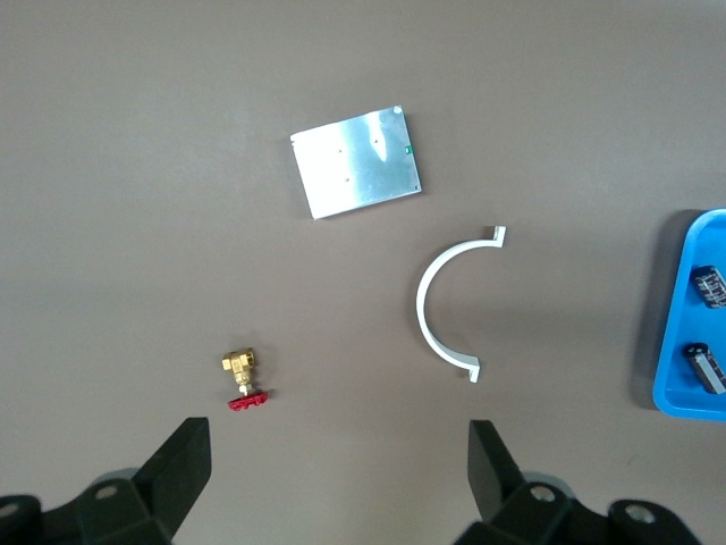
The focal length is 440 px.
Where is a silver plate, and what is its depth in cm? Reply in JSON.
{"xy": [356, 164], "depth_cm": 50.4}
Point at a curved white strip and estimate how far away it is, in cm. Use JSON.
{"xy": [467, 362], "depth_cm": 55.7}
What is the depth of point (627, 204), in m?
0.54
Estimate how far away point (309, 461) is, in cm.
61.6
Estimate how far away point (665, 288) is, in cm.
55.6
